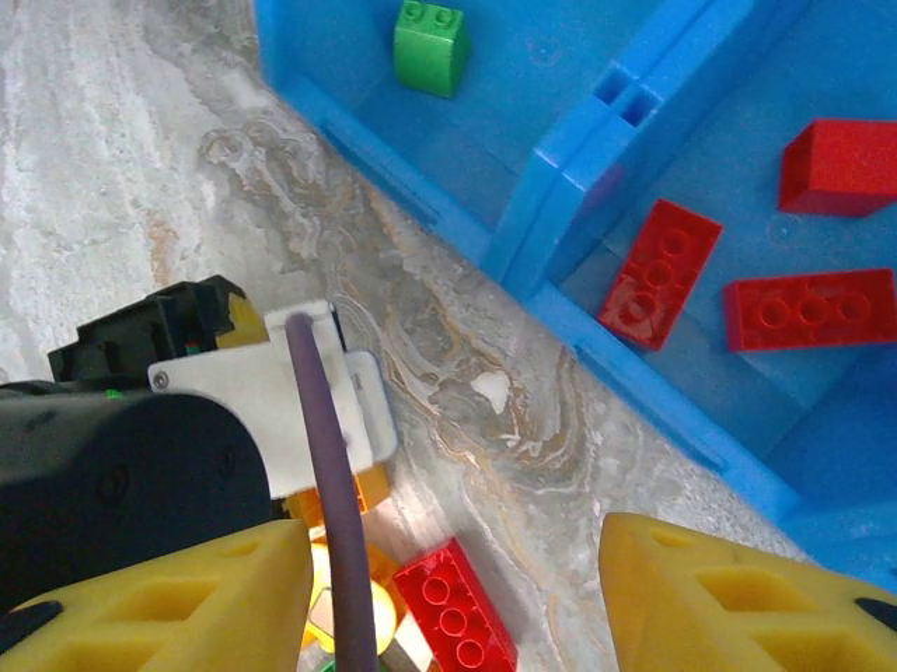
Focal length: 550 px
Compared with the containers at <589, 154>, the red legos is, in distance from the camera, farther.
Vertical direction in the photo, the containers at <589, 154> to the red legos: down.
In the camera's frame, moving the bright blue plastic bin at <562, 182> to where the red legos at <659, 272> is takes 0.061 metres to the right, 0.019 metres down and 0.078 metres forward.
